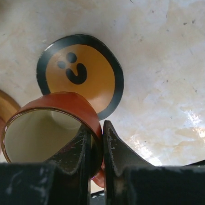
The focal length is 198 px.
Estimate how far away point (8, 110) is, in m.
0.213
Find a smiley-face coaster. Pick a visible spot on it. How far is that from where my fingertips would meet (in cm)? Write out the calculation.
Where the fingertips would meet: at (98, 124), depth ~ 14.9 cm
Smiley-face coaster: at (80, 72), depth ~ 17.8 cm
Forward = object depth - fingertip depth = 17.8 - 14.9 = 2.9 cm
Right of the fingertips ~ -1.7 cm
Down from the fingertips ~ -4.2 cm
Total distance = sqrt(forward**2 + right**2 + down**2) = sqrt(2.9**2 + (-1.7)**2 + (-4.2)**2) = 5.4 cm
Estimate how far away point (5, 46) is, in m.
0.178
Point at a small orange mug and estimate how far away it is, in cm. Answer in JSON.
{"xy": [61, 100], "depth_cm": 12.8}
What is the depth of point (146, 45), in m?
0.156
